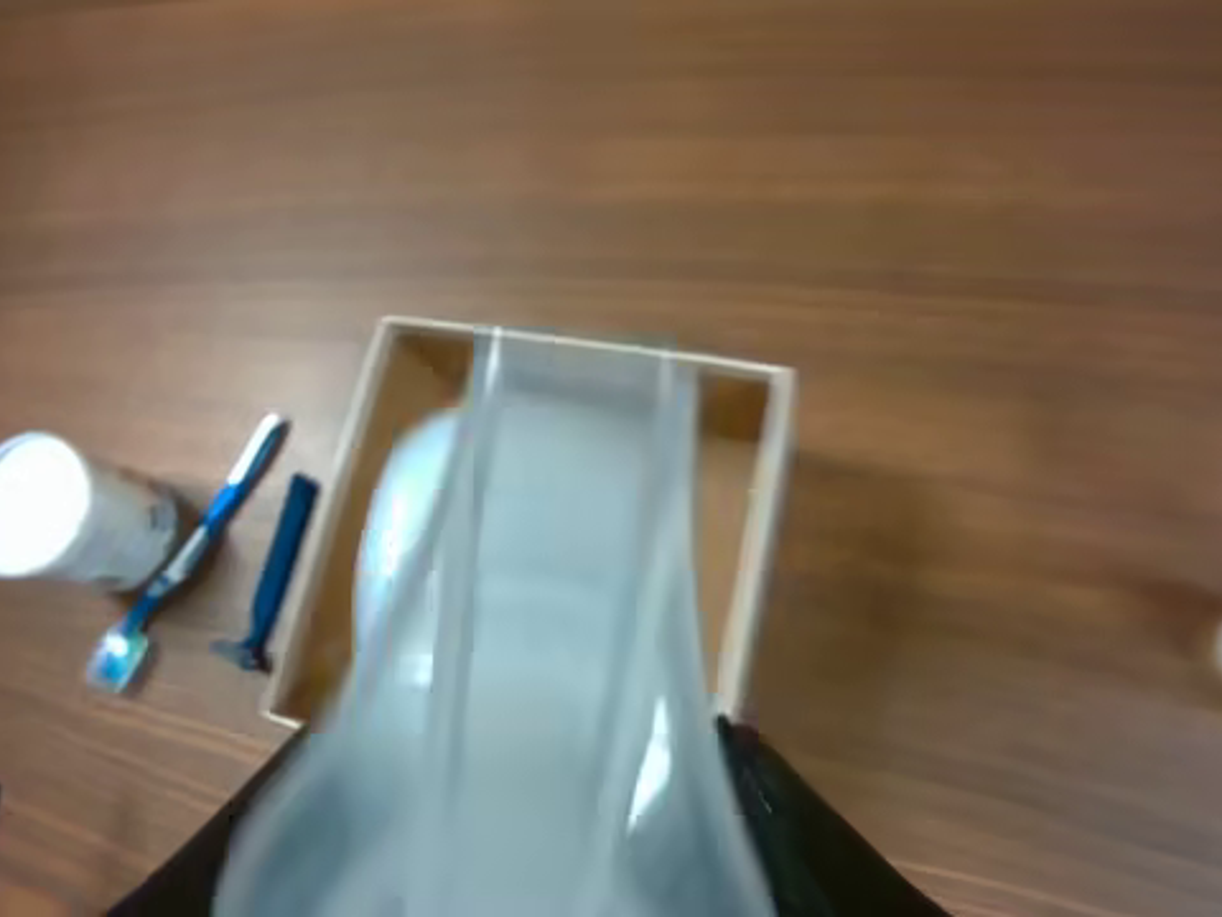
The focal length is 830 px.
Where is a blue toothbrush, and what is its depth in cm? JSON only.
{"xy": [123, 648], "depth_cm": 48.1}
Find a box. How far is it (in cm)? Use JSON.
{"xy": [416, 365], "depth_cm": 40.3}
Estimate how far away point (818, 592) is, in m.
0.399
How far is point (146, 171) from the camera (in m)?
0.601
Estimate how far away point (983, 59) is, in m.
0.453
